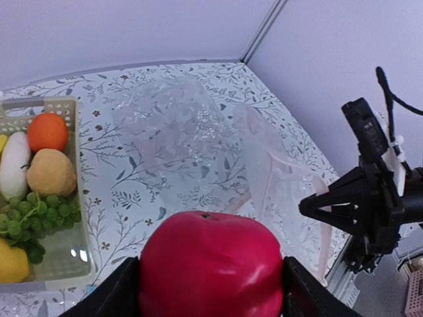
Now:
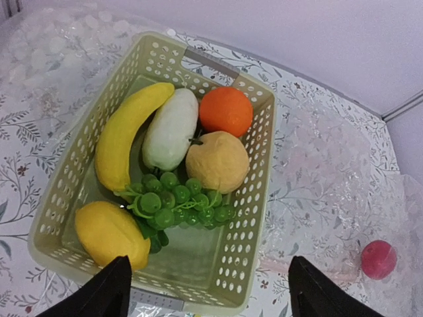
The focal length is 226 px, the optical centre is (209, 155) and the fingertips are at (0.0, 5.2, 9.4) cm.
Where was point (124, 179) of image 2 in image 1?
out of view
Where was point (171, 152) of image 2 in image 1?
[14, 182]
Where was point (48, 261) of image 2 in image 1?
out of view
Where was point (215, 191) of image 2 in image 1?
[51, 195]
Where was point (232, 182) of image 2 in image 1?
[57, 183]
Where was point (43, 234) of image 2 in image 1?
out of view
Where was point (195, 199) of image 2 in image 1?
[34, 207]
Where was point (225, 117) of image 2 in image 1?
[40, 138]
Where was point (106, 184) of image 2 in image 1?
out of view
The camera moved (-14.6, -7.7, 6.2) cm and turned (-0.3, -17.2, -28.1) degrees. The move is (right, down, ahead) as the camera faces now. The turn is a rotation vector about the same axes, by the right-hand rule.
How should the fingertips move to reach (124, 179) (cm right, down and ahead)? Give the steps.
Same point in image 1: out of view, so can't triangulate
Estimated depth ~ 21.5 cm
Right of the camera ~ -8.6 cm
Down from the camera ~ 2.4 cm
Offset = (right, down, depth) - fingertips = (-8.6, 2.4, 21.5) - (0.0, 5.2, 9.4) = (-8.6, -2.8, 12.1) cm
Between the fingers? no
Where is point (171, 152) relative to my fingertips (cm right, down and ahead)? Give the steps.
Same point in image 1: (14, 182)
Lens distortion: too large to triangulate
Estimated depth ~ 25.4 cm
Right of the camera = (x - centre x) * depth / focal length = (171 - 209) * 25.4 / 226 = -4.3 cm
Down from the camera = (y - centre y) * depth / focal length = (152 - 155) * 25.4 / 226 = -0.3 cm
Offset = (right, down, depth) - fingertips = (-4.3, -0.3, 25.4) - (0.0, 5.2, 9.4) = (-4.3, -5.5, 16.0) cm
Between the fingers? no
